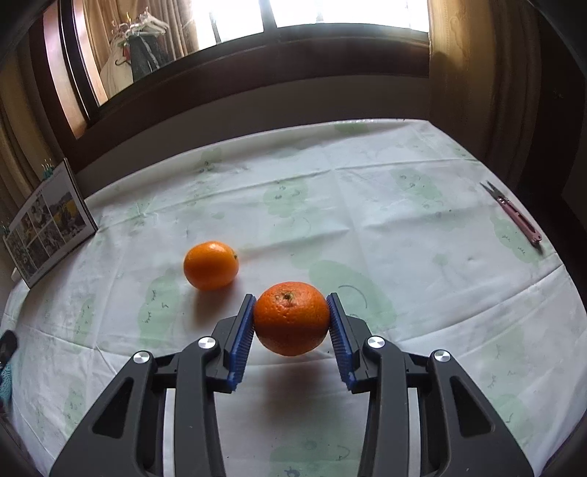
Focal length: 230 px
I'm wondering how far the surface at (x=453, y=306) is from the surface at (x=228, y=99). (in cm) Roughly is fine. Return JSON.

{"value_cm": 62}

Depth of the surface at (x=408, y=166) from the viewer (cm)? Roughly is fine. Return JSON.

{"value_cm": 22}

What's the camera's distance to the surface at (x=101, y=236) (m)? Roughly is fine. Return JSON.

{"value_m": 0.25}

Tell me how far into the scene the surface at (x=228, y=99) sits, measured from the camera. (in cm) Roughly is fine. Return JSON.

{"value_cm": 49}

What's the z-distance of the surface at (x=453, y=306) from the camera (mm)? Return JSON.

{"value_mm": 117}

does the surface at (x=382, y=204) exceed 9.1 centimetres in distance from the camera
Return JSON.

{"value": true}

